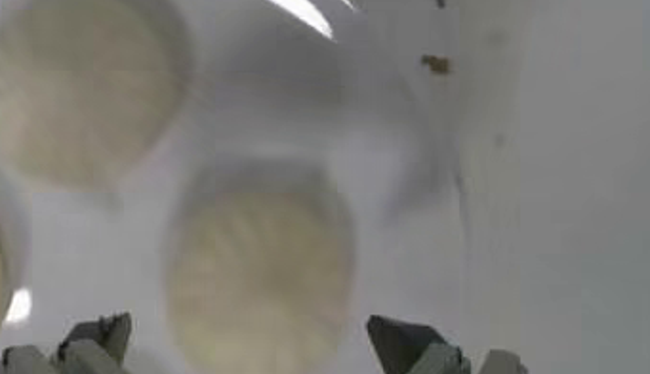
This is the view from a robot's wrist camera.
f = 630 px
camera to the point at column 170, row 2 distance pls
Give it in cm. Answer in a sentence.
It's about 26.1 cm away.
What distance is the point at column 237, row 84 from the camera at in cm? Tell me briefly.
27.6 cm, roughly.
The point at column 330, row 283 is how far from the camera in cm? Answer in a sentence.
It's 29.2 cm away.
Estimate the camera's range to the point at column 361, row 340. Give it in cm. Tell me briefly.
Estimated at 29.7 cm.
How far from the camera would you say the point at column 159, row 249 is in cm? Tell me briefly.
Looks like 27.1 cm.
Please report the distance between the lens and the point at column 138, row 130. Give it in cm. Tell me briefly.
Maybe 26.6 cm.
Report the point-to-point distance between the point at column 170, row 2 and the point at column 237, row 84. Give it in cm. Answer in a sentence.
The distance is about 4.6 cm.
